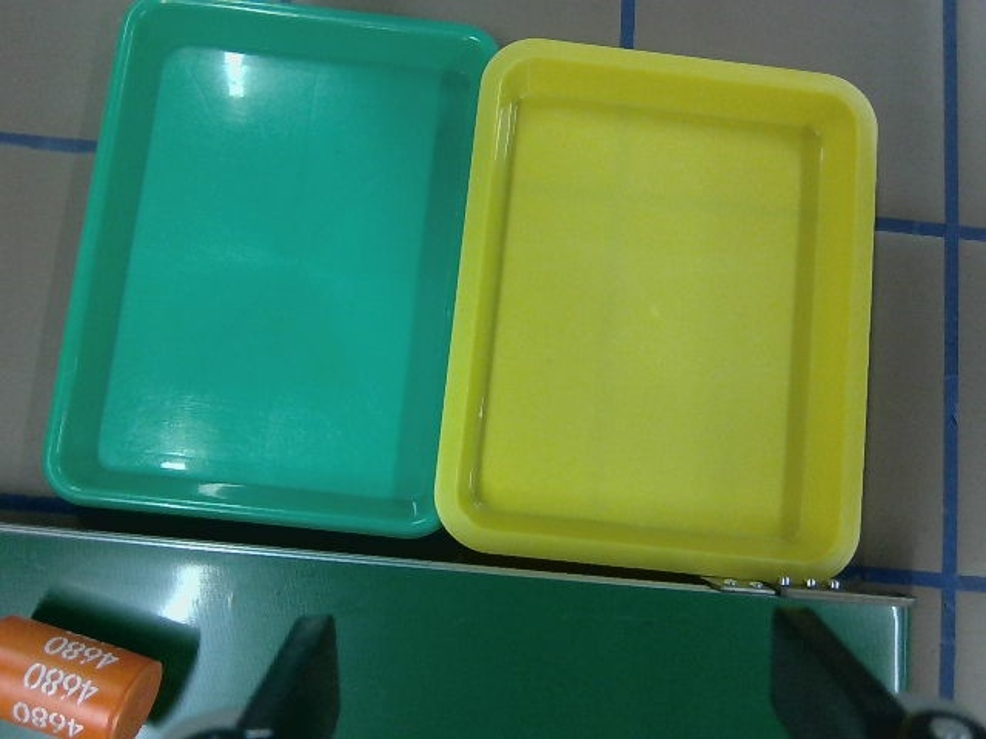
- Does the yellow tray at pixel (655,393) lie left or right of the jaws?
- The yellow tray at pixel (655,393)? right.
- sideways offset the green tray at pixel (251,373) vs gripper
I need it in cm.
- Estimate: 17.1 cm to the left.
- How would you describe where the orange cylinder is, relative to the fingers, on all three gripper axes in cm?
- It needs 22.4 cm to the left, 12.0 cm down and 18.0 cm forward.
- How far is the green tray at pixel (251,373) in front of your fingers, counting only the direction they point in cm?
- 30.7 cm along the approach axis.
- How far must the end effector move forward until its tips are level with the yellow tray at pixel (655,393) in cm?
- Approximately 31.3 cm.
